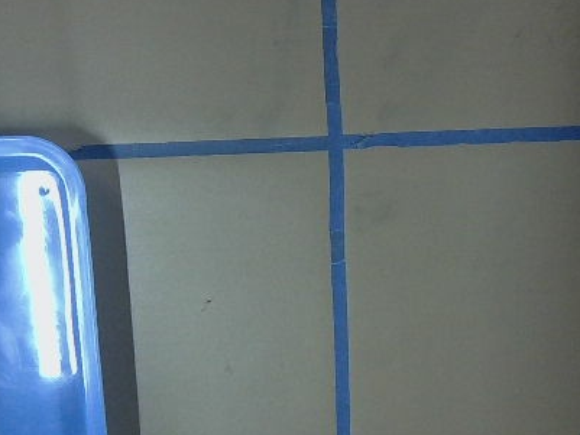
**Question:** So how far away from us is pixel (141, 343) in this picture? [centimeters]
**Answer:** It's about 49.4 cm away.

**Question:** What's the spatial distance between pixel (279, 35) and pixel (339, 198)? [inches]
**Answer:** That's roughly 4.6 in.

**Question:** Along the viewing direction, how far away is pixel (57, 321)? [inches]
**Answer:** Roughly 19.4 in from the viewpoint.

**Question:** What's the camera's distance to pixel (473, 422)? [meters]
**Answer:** Pixel (473, 422) sits about 0.492 m away.

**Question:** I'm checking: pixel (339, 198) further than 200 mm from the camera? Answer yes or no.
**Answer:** Yes

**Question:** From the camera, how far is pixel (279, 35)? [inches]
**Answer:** I'd estimate 17.7 in.

